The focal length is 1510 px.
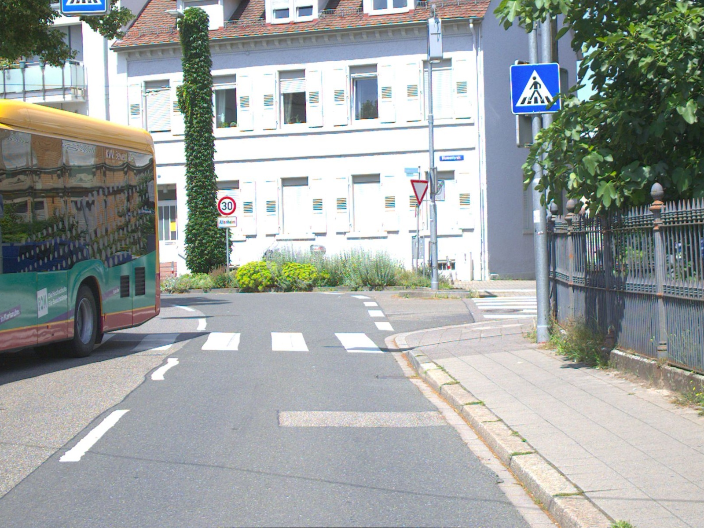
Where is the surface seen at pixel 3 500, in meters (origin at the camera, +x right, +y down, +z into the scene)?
(-1.99, 1.34, 8.60)

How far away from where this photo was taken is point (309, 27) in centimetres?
5053

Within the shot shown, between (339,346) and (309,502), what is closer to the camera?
(309,502)

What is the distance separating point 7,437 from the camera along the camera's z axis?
1151 centimetres

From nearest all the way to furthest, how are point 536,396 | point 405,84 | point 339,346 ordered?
point 536,396 < point 339,346 < point 405,84

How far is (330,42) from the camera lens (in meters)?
50.2

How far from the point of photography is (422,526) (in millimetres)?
7957

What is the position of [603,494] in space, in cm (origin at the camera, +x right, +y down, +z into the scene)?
(137, 125, 827)

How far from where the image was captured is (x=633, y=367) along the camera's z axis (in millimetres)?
14182

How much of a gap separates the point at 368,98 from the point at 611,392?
37.8m

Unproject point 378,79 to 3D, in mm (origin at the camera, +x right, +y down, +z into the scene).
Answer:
(880, -6113, 50357)

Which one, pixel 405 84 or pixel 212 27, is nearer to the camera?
pixel 212 27

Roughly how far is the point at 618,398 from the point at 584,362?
3158 mm

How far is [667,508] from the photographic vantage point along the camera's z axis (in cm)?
785

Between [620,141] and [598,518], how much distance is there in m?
7.98

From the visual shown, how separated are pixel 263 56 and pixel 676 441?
139ft

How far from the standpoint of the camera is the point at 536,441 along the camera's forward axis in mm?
10448

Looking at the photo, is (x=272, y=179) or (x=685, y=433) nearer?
(x=685, y=433)

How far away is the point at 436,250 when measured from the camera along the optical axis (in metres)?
42.2

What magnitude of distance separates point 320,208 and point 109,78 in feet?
30.5

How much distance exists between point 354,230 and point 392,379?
109 ft

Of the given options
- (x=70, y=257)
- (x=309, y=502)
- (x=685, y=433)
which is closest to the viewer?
(x=309, y=502)

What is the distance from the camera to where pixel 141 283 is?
69.1 feet
